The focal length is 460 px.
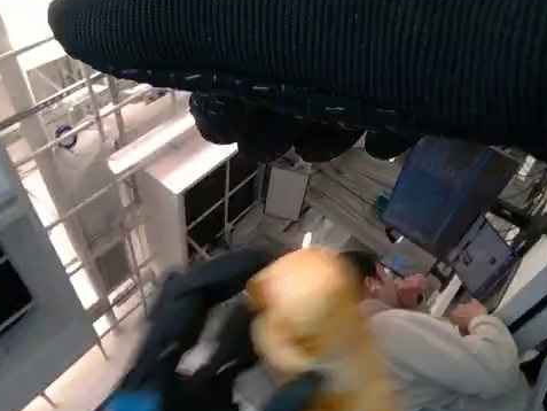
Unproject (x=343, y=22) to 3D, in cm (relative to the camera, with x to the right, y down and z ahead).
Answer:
(1.1, -2.8, 7.0)

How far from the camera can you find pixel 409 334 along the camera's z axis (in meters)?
1.05

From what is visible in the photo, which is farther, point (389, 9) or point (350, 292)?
point (350, 292)

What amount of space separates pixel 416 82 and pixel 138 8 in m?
0.05

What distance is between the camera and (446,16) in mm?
64

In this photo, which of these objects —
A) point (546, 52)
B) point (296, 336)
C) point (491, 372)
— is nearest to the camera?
point (546, 52)

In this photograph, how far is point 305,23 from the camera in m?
0.07

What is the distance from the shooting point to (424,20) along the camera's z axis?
0.215 feet

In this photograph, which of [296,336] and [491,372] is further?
[491,372]

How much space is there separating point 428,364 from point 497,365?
13.9 centimetres

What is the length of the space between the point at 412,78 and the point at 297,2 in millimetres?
21

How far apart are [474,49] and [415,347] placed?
1.07 metres

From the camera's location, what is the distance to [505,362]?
0.99m

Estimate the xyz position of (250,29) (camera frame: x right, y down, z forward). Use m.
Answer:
(-0.004, -0.028, 0.074)

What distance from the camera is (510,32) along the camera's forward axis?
0.201 ft

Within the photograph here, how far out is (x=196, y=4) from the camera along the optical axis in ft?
0.25

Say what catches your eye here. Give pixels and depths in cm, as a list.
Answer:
- seated person (438, 350): 101.2 cm

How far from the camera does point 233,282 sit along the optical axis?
0.677 ft
